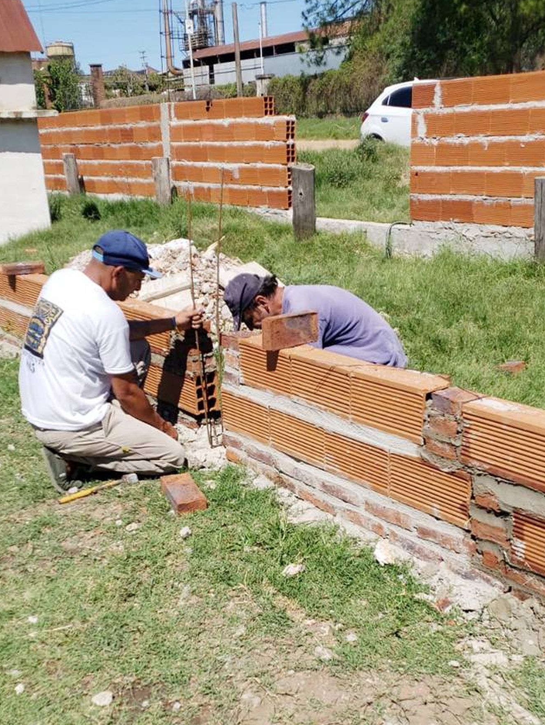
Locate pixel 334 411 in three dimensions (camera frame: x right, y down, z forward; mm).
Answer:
(303, 239, 3662)

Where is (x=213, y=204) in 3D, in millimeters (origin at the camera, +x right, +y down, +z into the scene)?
(-886, -2361, 11088)

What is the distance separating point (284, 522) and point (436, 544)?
79cm

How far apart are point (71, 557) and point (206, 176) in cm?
834

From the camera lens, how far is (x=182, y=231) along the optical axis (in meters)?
9.74

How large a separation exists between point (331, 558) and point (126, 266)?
6.37 feet

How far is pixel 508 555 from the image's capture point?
9.79 feet

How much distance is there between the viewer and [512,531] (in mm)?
2941

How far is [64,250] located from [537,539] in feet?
28.0

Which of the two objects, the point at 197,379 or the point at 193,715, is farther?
the point at 197,379

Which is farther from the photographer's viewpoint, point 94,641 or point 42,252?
point 42,252

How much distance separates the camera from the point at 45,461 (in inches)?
180

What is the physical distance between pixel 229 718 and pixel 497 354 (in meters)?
3.38

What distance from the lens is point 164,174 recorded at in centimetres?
1165

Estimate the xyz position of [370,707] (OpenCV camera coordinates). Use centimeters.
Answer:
(34, 121, 263)

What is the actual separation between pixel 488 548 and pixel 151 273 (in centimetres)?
238

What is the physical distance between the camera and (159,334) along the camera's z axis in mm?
5017

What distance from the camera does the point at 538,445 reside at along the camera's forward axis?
2735mm

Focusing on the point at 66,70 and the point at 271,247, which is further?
the point at 66,70

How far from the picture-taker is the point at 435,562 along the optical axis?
10.8ft

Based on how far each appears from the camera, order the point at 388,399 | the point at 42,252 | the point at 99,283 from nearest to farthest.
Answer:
the point at 388,399 → the point at 99,283 → the point at 42,252

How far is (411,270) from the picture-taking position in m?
7.25

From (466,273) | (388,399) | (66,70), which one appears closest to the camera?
(388,399)
